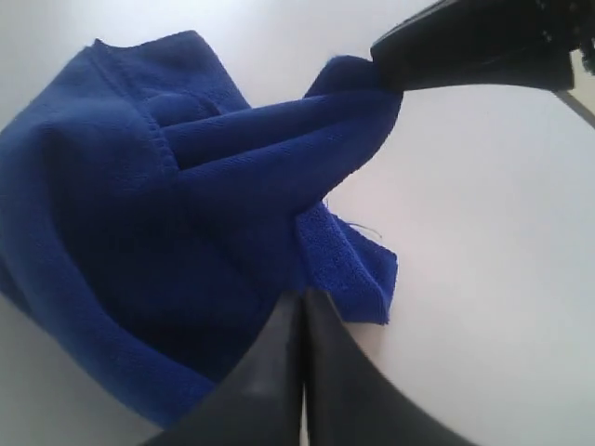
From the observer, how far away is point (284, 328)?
94 mm

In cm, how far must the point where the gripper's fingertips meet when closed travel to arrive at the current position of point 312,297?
1.3

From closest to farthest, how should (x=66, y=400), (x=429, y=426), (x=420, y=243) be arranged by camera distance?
(x=429, y=426) → (x=66, y=400) → (x=420, y=243)

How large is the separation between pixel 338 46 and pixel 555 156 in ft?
0.767

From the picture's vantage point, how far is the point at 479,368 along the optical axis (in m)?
0.285

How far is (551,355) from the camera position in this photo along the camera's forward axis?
12.22 inches

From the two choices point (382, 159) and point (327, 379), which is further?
point (382, 159)

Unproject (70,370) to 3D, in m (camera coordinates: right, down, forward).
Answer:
(-0.098, 0.073, 0.201)

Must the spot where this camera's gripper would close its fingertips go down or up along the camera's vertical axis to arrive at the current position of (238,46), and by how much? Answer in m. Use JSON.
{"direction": "up", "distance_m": 0.146}

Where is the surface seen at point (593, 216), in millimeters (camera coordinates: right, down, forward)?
(265, 13, 411)

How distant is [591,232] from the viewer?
0.396m

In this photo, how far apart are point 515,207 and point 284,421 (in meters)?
0.360

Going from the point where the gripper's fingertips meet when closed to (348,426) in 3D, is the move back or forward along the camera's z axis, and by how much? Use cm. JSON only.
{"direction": "back", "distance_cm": 5.7}

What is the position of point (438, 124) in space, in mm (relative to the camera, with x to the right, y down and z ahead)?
(122, -67, 392)

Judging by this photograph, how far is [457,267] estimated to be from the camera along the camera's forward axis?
0.320 metres

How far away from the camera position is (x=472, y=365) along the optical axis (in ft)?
0.931

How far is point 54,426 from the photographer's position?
0.617ft

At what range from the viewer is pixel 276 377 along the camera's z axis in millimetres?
77

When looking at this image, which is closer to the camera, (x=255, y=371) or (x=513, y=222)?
(x=255, y=371)

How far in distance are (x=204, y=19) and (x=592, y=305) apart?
0.360 meters

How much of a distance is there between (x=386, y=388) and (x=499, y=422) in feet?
0.795

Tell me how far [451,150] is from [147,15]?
0.256 metres

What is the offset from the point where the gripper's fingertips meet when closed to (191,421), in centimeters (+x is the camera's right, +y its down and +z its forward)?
(-1.6, -0.1, -5.5)

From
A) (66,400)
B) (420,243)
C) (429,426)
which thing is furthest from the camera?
(420,243)

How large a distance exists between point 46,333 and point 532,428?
0.894 feet

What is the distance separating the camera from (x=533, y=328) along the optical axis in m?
0.315

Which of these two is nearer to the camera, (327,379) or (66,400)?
(327,379)
